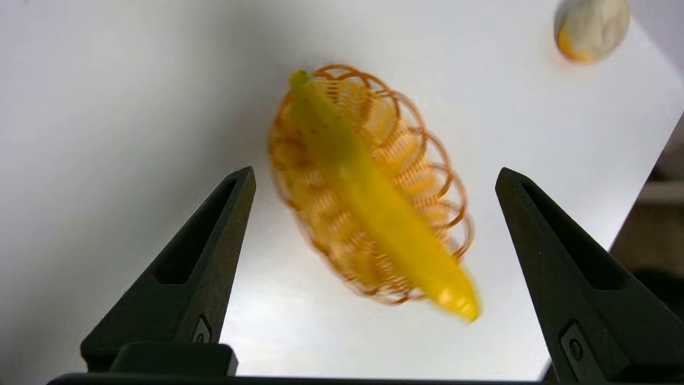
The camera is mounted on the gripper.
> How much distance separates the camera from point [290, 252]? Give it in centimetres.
28
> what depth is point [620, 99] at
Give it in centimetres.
39
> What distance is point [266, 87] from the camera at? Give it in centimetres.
28
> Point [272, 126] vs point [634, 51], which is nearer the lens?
point [272, 126]
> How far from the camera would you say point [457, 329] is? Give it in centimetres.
33
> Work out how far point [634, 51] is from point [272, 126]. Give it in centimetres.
42
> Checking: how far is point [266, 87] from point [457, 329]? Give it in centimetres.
28
